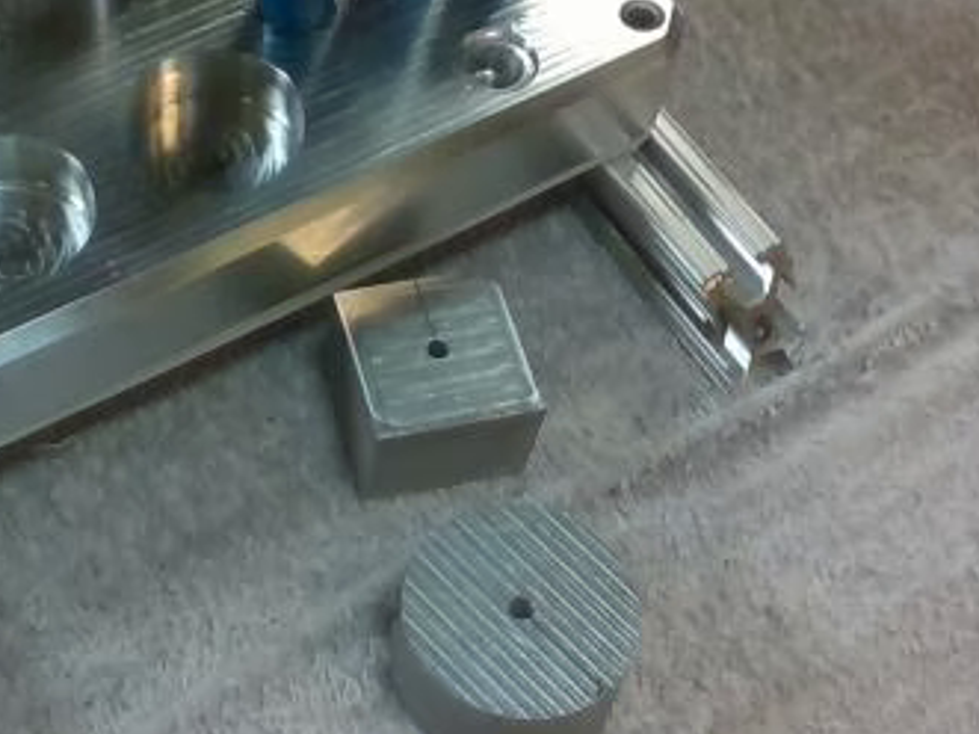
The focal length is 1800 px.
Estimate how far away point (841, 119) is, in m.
0.473
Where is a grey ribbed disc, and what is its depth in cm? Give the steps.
Pixel: (513, 628)
Edges: (399, 591), (621, 680)
Size in pixels = sqrt((621 - 399)^2 + (680 - 591)^2) = 239 px
Real size ≈ 4.7 cm
Depth = focal length * real size / size in pixels = 1800 * 4.7 / 239 = 35.4 cm
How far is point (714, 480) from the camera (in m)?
0.415
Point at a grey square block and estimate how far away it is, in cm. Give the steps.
Pixel: (439, 386)
Edges: (420, 278), (454, 482)
Size in pixels = sqrt((454 - 420)^2 + (482 - 278)^2) = 207 px
Real size ≈ 4.7 cm
Depth = focal length * real size / size in pixels = 1800 * 4.7 / 207 = 40.9 cm
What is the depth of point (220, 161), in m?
0.396
